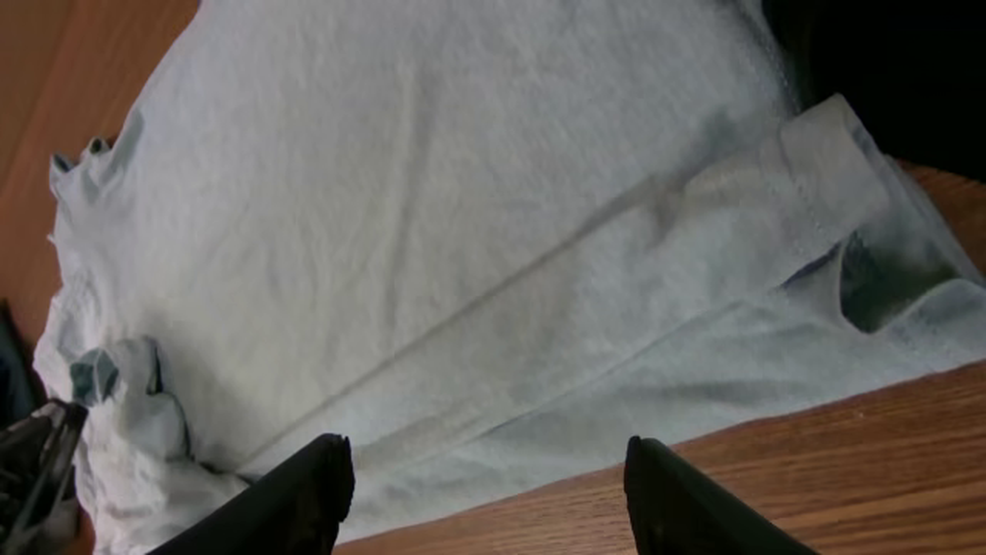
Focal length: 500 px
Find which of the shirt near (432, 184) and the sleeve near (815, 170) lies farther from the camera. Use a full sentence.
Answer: Of the shirt near (432, 184) and the sleeve near (815, 170), the more distant from the viewpoint is the shirt.
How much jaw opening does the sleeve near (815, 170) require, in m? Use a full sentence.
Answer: The width across the sleeve near (815, 170) works out to 0.051 metres.
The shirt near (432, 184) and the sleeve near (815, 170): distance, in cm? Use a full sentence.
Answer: distance from the shirt near (432, 184) to the sleeve near (815, 170) is roughly 15.3 centimetres
